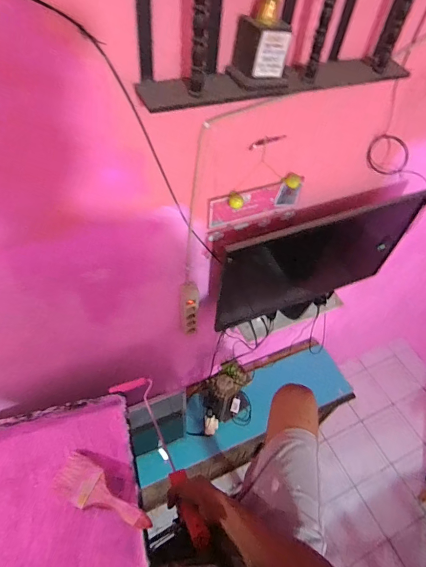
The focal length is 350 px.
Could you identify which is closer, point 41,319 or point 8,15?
point 8,15

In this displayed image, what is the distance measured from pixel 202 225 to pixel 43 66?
53.2 centimetres

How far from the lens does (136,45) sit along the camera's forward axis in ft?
1.976

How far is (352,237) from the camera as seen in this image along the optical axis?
4.996 feet

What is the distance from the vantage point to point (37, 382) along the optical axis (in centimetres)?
134.2

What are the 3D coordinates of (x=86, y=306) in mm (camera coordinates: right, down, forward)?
(-433, 78, 1184)

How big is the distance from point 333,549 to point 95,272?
7.707 feet

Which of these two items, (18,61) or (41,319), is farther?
(41,319)

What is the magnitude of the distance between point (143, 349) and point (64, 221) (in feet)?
2.451

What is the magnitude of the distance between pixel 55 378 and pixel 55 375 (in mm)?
17

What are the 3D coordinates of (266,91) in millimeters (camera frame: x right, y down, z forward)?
(105, -379, 683)

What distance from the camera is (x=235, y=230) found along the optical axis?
107.9 centimetres

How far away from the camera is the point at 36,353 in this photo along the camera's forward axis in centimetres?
125.3

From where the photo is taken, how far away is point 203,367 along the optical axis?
176.8 centimetres

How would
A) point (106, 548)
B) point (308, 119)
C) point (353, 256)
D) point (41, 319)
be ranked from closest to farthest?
1. point (106, 548)
2. point (308, 119)
3. point (41, 319)
4. point (353, 256)

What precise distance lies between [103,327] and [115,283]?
0.240 metres

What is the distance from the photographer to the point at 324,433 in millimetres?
2625

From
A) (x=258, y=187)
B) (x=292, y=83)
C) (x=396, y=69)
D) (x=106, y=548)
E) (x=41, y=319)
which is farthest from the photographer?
(x=41, y=319)

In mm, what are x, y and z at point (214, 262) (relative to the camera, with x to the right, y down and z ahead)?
(6, -70, 1141)

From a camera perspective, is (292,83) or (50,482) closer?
(50,482)

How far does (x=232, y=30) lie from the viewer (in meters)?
0.652

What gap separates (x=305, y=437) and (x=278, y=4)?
0.770 metres

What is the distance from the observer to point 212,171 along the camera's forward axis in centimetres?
87.7
